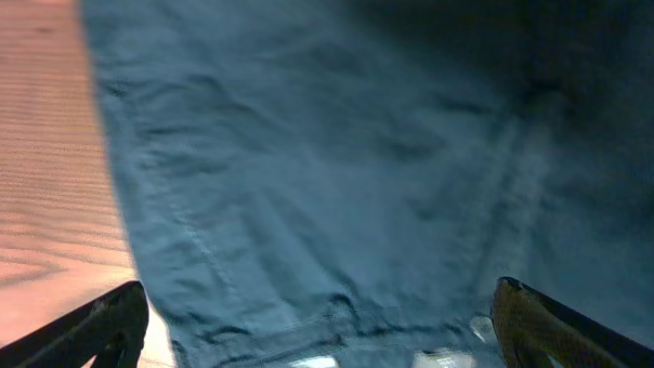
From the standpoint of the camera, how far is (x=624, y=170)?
22.7cm

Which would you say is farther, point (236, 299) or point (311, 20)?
point (236, 299)

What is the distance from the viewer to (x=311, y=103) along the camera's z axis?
22.2cm

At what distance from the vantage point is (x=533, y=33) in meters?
0.21

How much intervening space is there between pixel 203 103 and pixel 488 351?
26.1cm

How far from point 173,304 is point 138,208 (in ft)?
0.24

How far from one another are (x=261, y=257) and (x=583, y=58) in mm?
239

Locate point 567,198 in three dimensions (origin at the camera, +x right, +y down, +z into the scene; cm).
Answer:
(15.6, 0.9, 23.1)

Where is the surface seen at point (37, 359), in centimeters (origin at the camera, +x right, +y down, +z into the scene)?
(-5.1, 3.1, 6.0)

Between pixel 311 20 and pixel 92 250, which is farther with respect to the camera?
pixel 92 250

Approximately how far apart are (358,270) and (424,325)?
0.206ft

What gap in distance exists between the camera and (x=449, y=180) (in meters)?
0.23

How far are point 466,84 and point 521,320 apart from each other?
6.73 inches

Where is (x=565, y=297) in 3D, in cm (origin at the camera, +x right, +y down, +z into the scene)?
(16.3, 7.7, 24.4)

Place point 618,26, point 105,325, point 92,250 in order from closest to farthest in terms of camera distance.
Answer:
1. point 105,325
2. point 618,26
3. point 92,250

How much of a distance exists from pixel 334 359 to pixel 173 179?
17.1cm

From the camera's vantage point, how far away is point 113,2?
0.694 ft

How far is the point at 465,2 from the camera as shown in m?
0.21

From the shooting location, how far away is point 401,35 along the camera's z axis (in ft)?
0.70

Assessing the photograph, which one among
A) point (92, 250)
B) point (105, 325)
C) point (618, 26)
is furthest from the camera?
point (92, 250)

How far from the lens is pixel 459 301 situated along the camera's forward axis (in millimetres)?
246

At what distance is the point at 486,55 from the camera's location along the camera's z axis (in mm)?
216

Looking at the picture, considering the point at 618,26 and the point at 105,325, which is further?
the point at 618,26
